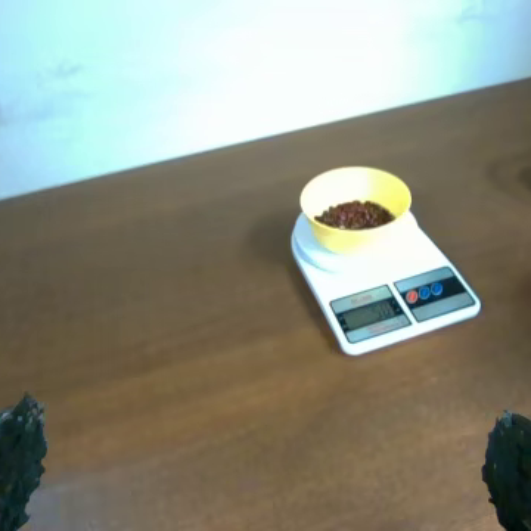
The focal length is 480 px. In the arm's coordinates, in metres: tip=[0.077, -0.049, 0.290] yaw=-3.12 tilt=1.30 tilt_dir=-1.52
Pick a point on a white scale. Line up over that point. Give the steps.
White scale: pixel (393, 292)
Where the gripper would land: below the image
Error right in the image ≈ 0.099 m
Error up in the image ≈ 0.307 m
Image right, in the arm's axes = (cos(yaw), sin(yaw)) = (cos(-3.12), sin(-3.12)) = (-1.000, -0.022)
Image up, in the arm's axes = (-sin(yaw), cos(yaw)) = (0.022, -1.000)
Move = error right × image right + error up × image up = 0.099 × (-1.000, -0.022) + 0.307 × (0.022, -1.000) = (-0.092, -0.309) m
Target = tip + move = (0.077, -0.049) + (-0.092, -0.309) = (-0.015, -0.358) m
Distance to move = √((-0.092)² + (-0.309)²) = 0.322 m
Lined up to begin with (within 0.02 m)? 0.322 ≥ 0.02, so no
